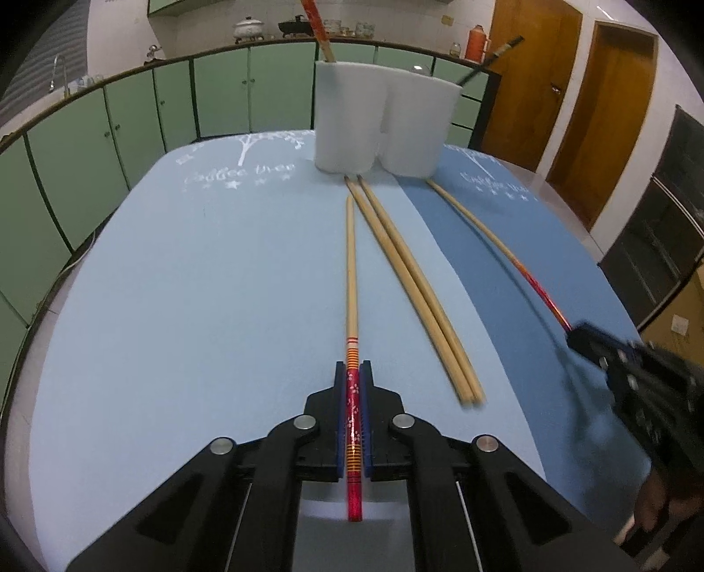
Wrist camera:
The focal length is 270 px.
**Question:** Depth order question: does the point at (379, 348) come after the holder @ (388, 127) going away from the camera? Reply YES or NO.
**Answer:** NO

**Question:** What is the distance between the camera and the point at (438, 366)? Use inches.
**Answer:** 5.5

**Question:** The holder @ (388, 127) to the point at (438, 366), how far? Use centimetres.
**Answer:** 23.9

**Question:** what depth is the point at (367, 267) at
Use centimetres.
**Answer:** 18.3

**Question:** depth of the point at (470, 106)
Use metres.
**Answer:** 1.326

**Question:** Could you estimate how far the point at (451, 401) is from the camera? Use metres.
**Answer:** 0.129

